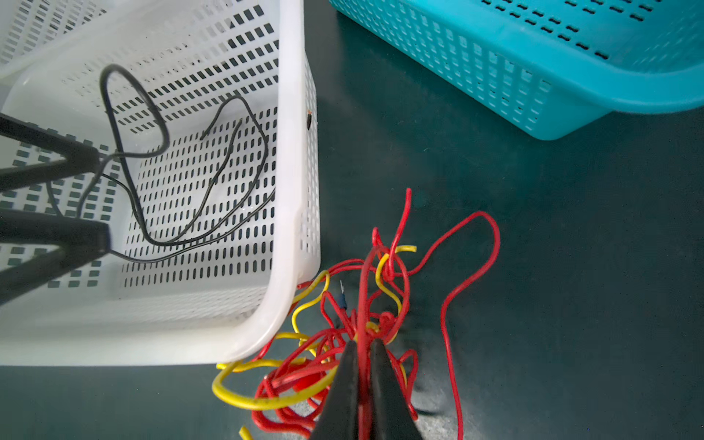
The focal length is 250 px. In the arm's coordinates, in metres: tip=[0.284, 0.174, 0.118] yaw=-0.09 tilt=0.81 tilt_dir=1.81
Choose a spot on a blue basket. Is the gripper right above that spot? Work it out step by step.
Blue basket: at (553, 61)
Going straight down, the gripper lands at: (399, 329)
Offset right in the image ≈ 0.086 m
Offset up in the image ≈ 0.114 m
Image right, in the arm's axes = (cos(yaw), sin(yaw)) = (cos(-0.09), sin(-0.09)) = (0.996, -0.090)
Image up, in the arm's axes = (-sin(yaw), cos(yaw)) = (0.090, 0.996)
Move = offset right × image right + offset up × image up = 0.086 × (0.996, -0.090) + 0.114 × (0.090, 0.996) = (0.096, 0.106) m
Goal = tip + move = (0.284, 0.174) + (0.096, 0.106) = (0.380, 0.280) m
Distance to move = √(0.096² + 0.106²) = 0.143 m
Lined up (within 0.02 m)? 0.143 ≥ 0.02, so no
